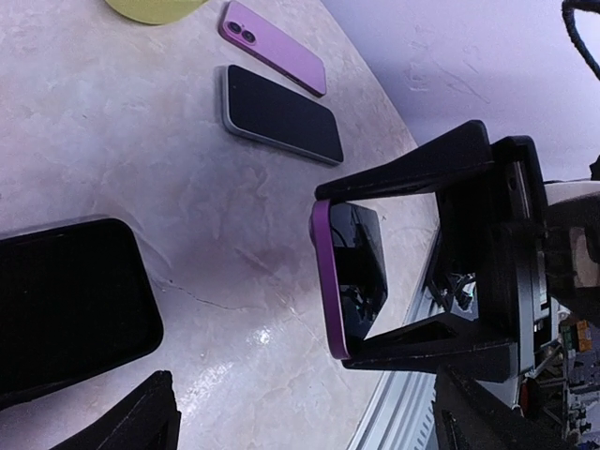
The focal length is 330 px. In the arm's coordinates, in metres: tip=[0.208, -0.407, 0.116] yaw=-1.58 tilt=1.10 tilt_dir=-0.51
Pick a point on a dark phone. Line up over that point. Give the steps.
Dark phone: at (80, 316)
Spot straight below the gripper: (173, 376)
Error right in the picture ≈ -0.057 m
Error up in the picture ≈ 0.025 m
Picture right, in the arm's axes = (cos(yaw), sin(yaw)) = (cos(-1.58), sin(-1.58)) = (-0.009, -1.000)
Picture up, in the arm's axes = (-sin(yaw), cos(yaw)) = (1.000, -0.009)
Move = error right × picture right + error up × picture up = -0.057 × (-0.009, -1.000) + 0.025 × (1.000, -0.009) = (0.026, 0.057) m
New position = tip + move = (0.208, -0.407) + (0.026, 0.057) = (0.234, -0.350) m
Length of the move = √(0.026² + 0.057²) = 0.063 m
Lined up to begin with (within 0.02 m)? 0.063 ≥ 0.02, so no
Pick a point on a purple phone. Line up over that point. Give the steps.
Purple phone: at (242, 27)
Spot straight below the gripper: (173, 376)
Error right in the picture ≈ 0.010 m
Error up in the picture ≈ 0.319 m
Picture right, in the arm's axes = (cos(yaw), sin(yaw)) = (cos(-1.58), sin(-1.58)) = (-0.009, -1.000)
Picture up, in the arm's axes = (-sin(yaw), cos(yaw)) = (1.000, -0.009)
Move = error right × picture right + error up × picture up = 0.010 × (-0.009, -1.000) + 0.319 × (1.000, -0.009) = (0.319, -0.013) m
New position = tip + move = (0.208, -0.407) + (0.319, -0.013) = (0.527, -0.420) m
Length of the move = √(0.319² + (-0.013)²) = 0.319 m
Lined up to begin with (within 0.02 m)? 0.319 ≥ 0.02, so no
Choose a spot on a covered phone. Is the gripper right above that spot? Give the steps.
Covered phone: at (263, 112)
Spot straight below the gripper: (173, 376)
Error right in the picture ≈ 0.047 m
Error up in the picture ≈ 0.215 m
Picture right, in the arm's axes = (cos(yaw), sin(yaw)) = (cos(-1.58), sin(-1.58)) = (-0.009, -1.000)
Picture up, in the arm's axes = (-sin(yaw), cos(yaw)) = (1.000, -0.009)
Move = error right × picture right + error up × picture up = 0.047 × (-0.009, -1.000) + 0.215 × (1.000, -0.009) = (0.215, -0.049) m
New position = tip + move = (0.208, -0.407) + (0.215, -0.049) = (0.423, -0.456) m
Length of the move = √(0.215² + (-0.049)²) = 0.221 m
Lined up (within 0.02 m)? 0.221 ≥ 0.02, so no
